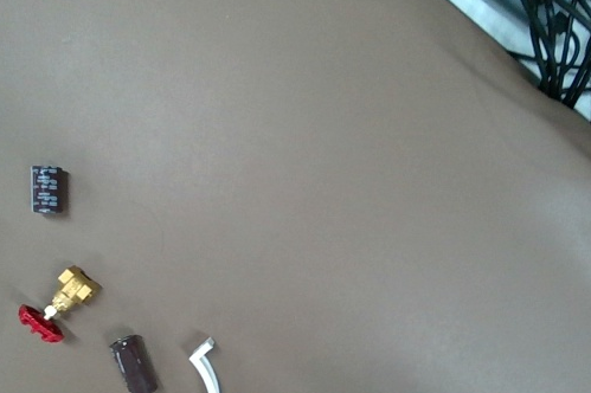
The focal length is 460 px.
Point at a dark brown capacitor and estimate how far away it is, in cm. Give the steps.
Position in the image: (130, 354)
Endpoints: (122, 372), (150, 360)
Apparent size = sqrt((150 - 122)^2 + (372 - 360)^2) = 30 px
Real size ≈ 3.1 cm
Distance = focal length * real size / apparent size = 460 * 3.1 / 30 = 47.5 cm
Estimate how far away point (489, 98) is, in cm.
45.9
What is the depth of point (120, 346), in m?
0.464
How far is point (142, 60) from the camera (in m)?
0.467
